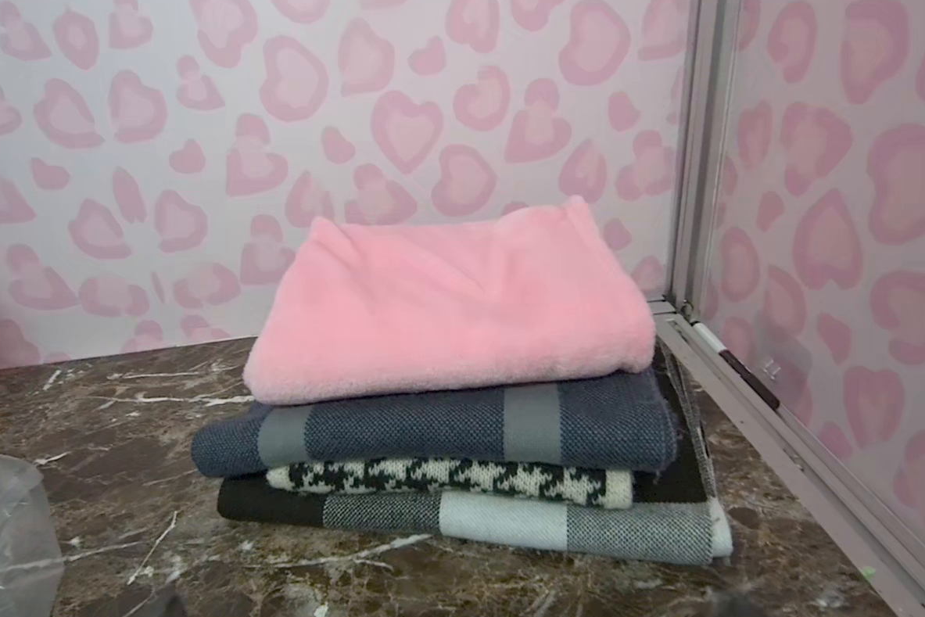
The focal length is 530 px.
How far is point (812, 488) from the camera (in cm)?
35.1
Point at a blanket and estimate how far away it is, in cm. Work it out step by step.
Position in the image: (406, 307)
Edge pixels: (269, 314), (632, 281)
Size in the image = √((632 - 269)² + (314 - 281)²) = 364 px
Physical size ≈ 22.6 cm
Distance = focal length × physical size / size in the image = 530 × 22.6 / 364 = 32.9 cm
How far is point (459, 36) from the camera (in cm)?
51.8
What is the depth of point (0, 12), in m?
0.492
